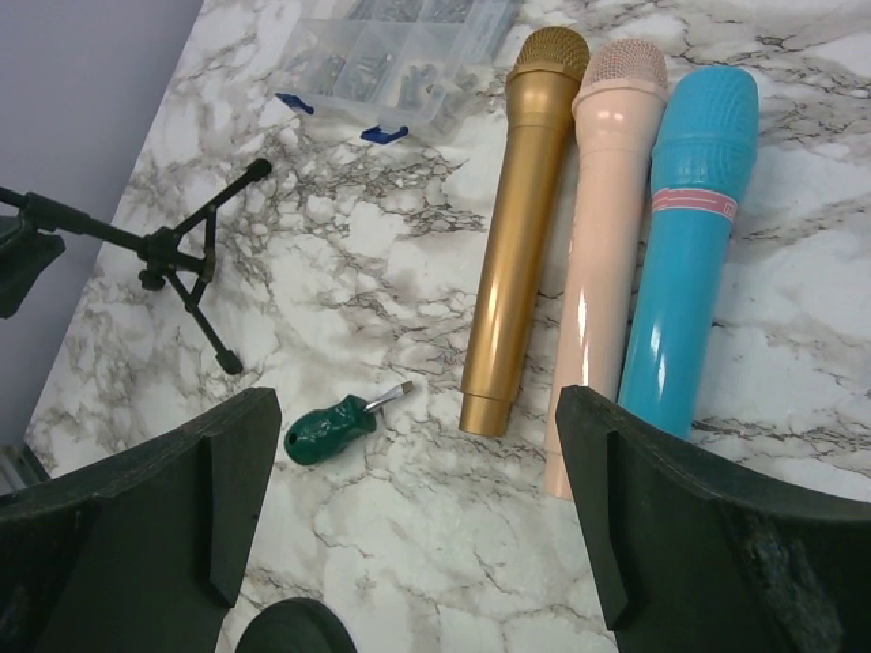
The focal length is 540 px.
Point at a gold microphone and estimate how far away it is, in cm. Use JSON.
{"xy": [546, 78], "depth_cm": 29.2}
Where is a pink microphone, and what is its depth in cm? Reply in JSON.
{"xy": [618, 108], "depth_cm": 26.1}
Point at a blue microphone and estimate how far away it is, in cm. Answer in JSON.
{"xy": [705, 142], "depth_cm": 23.4}
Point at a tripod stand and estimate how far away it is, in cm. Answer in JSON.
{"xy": [44, 214], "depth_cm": 38.0}
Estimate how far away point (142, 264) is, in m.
0.593
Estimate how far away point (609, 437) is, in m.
0.105
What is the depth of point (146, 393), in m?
0.523
